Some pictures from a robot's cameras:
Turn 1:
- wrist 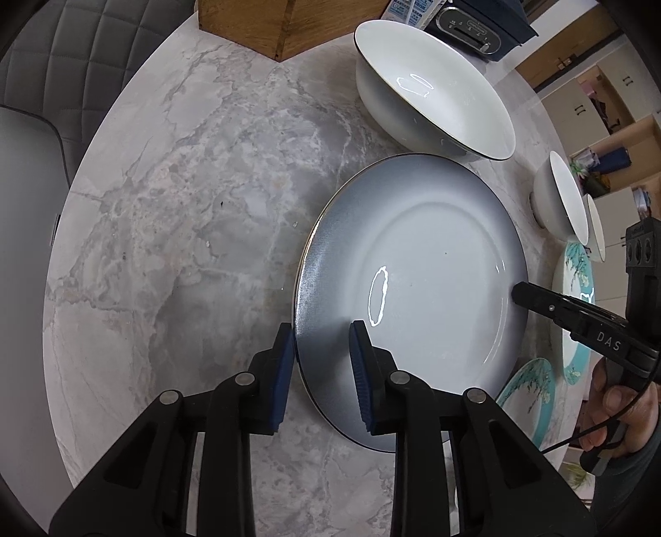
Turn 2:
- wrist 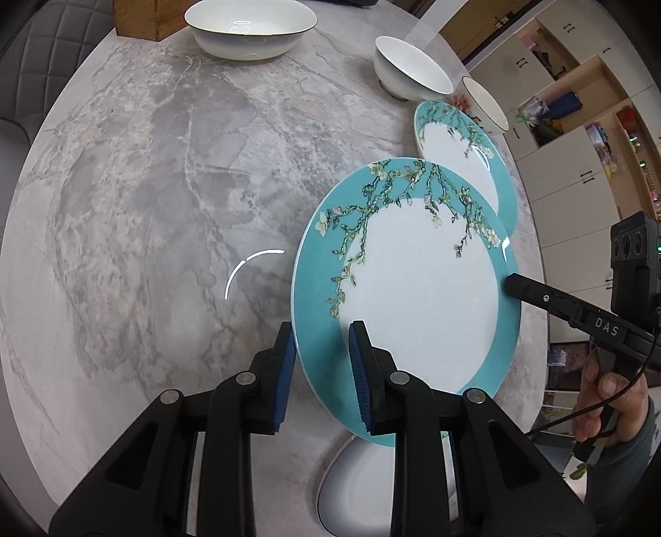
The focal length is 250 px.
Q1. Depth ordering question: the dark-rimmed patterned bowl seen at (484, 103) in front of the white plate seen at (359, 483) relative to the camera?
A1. No.

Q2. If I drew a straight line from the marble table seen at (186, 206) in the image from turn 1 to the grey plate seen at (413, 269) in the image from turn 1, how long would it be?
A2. A string stretched from the marble table seen at (186, 206) in the image from turn 1 to the grey plate seen at (413, 269) in the image from turn 1 would measure 14.2 cm.

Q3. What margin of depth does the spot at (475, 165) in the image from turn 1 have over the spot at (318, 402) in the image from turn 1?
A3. From the camera, the spot at (475, 165) in the image from turn 1 is more distant than the spot at (318, 402) in the image from turn 1 by 11.0 cm.

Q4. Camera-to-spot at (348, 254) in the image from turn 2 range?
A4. The photo places the spot at (348, 254) in the image from turn 2 at a depth of 13.6 cm.

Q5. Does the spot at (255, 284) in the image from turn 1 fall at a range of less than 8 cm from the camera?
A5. No.

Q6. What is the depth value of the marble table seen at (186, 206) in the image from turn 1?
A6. Along the camera's viewing axis, the marble table seen at (186, 206) in the image from turn 1 is 13.6 cm out.

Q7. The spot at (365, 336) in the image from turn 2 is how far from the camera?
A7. The spot at (365, 336) in the image from turn 2 appears at a camera distance of 10.8 cm.

